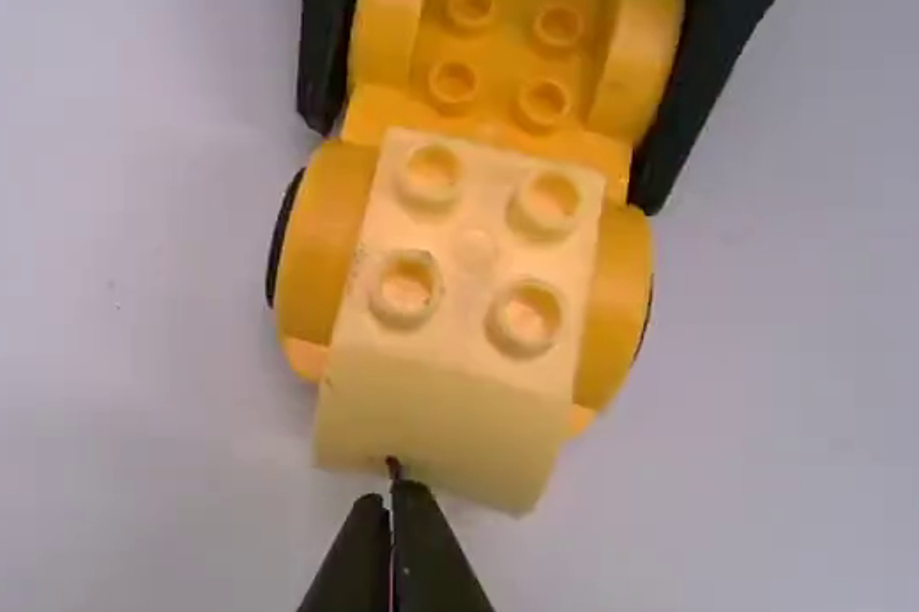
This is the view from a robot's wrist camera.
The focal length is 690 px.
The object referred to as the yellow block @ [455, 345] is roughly 49 millimeters long.
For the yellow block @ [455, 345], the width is 32 millimeters.
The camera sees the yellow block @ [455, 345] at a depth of 91 millimeters.
